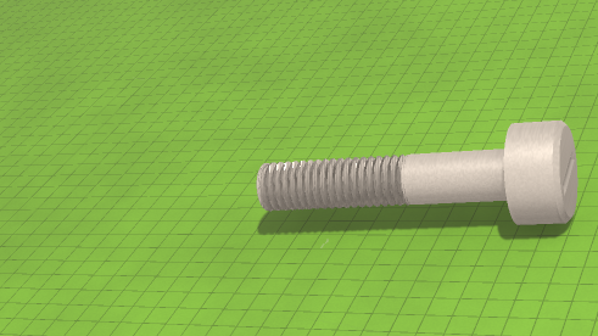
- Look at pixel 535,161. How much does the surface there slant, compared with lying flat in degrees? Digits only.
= 47
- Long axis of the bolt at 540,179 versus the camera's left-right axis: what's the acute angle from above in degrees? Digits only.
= 19
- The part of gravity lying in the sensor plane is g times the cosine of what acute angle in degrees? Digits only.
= 27
